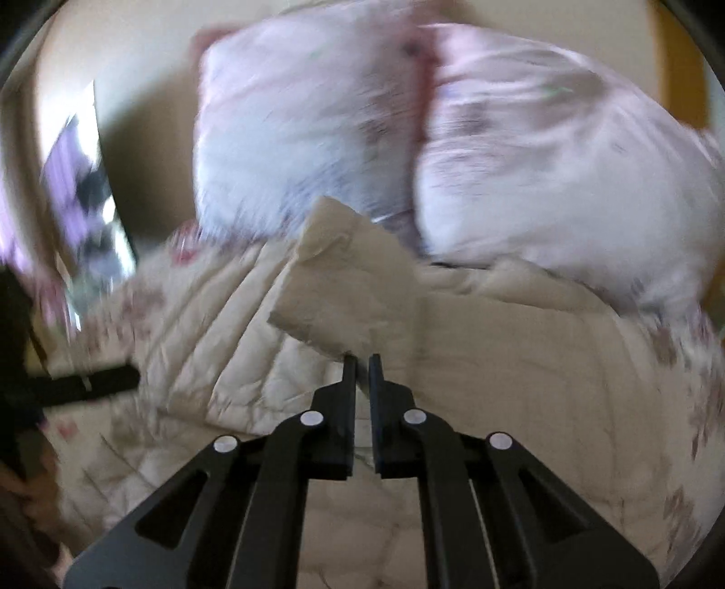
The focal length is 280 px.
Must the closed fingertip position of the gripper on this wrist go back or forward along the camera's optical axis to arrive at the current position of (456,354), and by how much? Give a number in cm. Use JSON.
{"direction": "forward", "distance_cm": 9.6}

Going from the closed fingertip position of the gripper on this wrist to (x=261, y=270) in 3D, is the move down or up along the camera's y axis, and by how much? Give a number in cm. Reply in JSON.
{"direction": "up", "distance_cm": 6.7}

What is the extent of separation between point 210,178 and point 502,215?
43.6cm

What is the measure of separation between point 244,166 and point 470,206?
1.040 ft

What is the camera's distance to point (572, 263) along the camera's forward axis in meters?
0.25

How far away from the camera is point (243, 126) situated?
12.87 inches

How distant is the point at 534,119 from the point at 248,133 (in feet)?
1.25

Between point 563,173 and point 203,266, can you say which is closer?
point 563,173

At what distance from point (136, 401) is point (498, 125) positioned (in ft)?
1.59

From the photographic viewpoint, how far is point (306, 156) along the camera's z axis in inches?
12.76

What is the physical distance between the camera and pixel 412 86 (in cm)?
27.4

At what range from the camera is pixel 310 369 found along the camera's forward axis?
216 mm

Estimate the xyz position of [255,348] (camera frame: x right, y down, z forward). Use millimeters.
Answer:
(-98, 49, 241)

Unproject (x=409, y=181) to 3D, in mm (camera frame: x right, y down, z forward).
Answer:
(61, -147, 331)

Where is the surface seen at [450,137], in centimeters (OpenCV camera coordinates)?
(10.6, -18.9, 28.0)

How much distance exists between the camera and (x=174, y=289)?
0.36 meters

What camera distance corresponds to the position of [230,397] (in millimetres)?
199

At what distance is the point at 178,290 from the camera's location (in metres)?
0.36

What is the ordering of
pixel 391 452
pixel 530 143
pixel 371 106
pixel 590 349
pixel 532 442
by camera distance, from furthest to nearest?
pixel 371 106, pixel 530 143, pixel 590 349, pixel 532 442, pixel 391 452

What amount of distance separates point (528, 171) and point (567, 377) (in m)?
0.22

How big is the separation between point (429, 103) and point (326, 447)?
1.234ft

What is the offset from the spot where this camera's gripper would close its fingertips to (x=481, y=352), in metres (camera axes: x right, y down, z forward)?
(0.104, 0.013, 0.094)

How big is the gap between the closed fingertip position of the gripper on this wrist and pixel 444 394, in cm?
9.9

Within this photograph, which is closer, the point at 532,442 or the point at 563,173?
the point at 532,442

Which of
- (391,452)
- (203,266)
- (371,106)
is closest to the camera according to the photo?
(391,452)

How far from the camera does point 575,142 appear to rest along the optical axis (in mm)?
213
